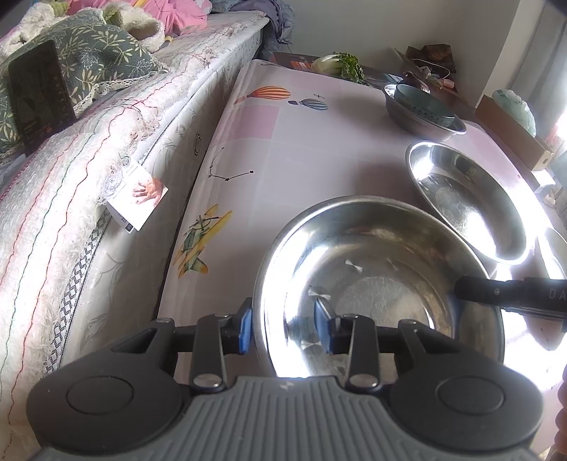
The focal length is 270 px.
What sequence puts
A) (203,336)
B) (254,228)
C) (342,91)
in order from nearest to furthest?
(203,336), (254,228), (342,91)

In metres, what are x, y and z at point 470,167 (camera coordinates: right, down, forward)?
(0.270, -0.109, 0.306)

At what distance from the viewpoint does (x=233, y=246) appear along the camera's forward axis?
0.20m

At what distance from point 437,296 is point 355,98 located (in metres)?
0.39

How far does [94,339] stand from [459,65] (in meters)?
2.13

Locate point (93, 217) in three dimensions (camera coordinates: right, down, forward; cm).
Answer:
(-14.6, -1.9, 16.1)

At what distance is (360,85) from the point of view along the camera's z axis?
482 millimetres

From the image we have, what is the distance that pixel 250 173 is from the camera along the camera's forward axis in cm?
25.7

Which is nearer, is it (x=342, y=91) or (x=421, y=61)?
(x=342, y=91)

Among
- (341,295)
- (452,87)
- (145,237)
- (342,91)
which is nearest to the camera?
(341,295)

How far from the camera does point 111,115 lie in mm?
175

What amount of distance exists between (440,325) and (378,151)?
9.41 inches

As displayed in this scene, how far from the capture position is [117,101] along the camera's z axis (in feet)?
0.65

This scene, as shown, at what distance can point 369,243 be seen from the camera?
19.2cm

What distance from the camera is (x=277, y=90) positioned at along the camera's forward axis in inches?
15.53

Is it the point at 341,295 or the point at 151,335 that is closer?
the point at 151,335

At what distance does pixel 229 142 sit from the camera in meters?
0.30

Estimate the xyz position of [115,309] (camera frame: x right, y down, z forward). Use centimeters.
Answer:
(-17.8, 7.0, 22.9)

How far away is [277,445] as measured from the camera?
41 mm

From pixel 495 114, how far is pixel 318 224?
3.943 feet

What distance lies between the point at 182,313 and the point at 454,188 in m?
0.36

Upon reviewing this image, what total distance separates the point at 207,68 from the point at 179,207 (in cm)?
26.5

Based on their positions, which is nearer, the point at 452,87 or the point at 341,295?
the point at 341,295
